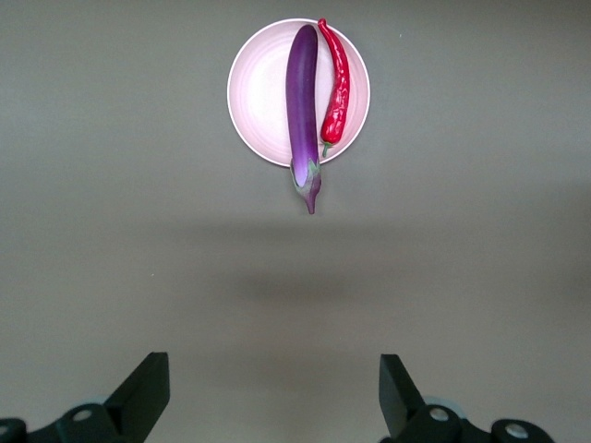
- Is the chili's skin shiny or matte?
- Shiny, with bright highlights
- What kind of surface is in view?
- A plain, smooth gray surface
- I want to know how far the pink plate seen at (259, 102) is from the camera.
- About 51.2 centimetres.
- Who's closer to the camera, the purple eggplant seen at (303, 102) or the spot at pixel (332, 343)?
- The purple eggplant seen at (303, 102) is the nearer one.
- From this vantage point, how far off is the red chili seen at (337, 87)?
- Roughly 48.3 centimetres from the viewpoint.
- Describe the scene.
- A pink plate holding a long purple eggplant and a red chili pepper sits on a plain gray surface. The eggplant's stem end hangs over the plate's edge. Two black gripper fingers reach in from the bottom corners.
